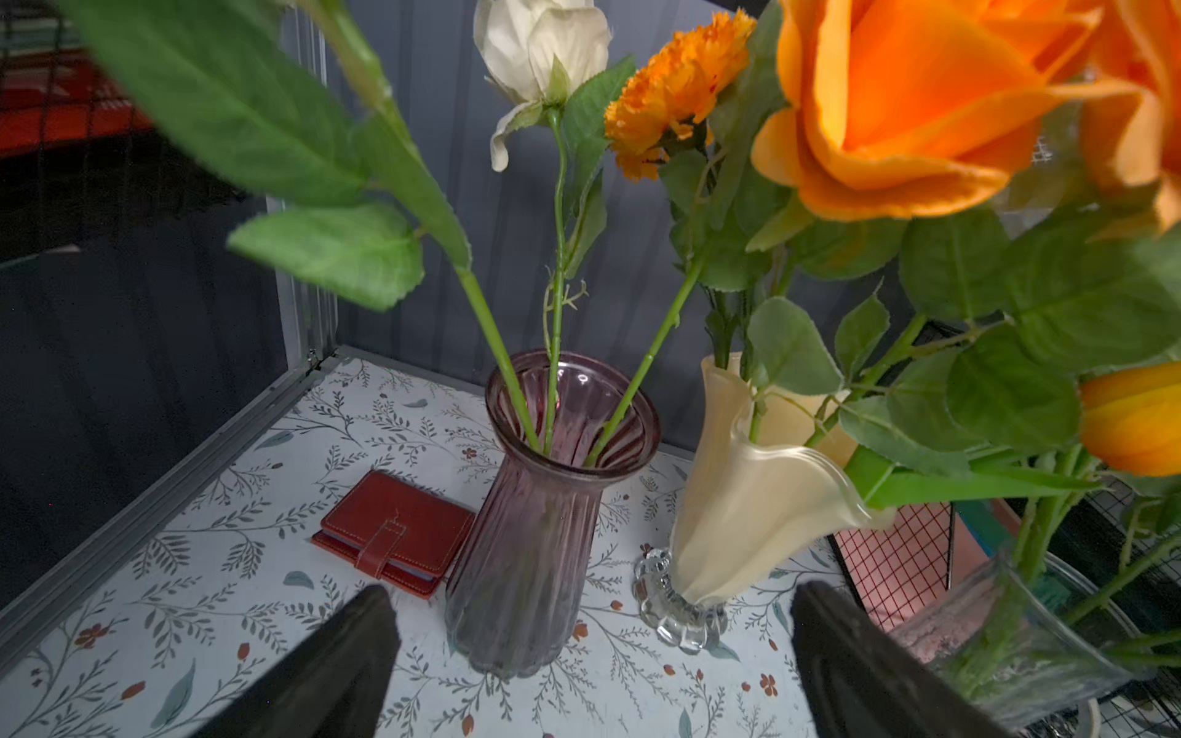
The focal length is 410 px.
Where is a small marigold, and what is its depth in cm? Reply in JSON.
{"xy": [670, 93], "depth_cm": 16.7}
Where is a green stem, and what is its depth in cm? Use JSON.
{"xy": [695, 272], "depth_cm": 18.2}
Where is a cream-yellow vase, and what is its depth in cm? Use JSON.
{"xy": [769, 495], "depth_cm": 25.0}
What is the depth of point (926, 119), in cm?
8.6
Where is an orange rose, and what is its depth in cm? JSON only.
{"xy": [920, 90], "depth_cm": 8.4}
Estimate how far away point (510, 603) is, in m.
0.265
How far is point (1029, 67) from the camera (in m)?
0.077
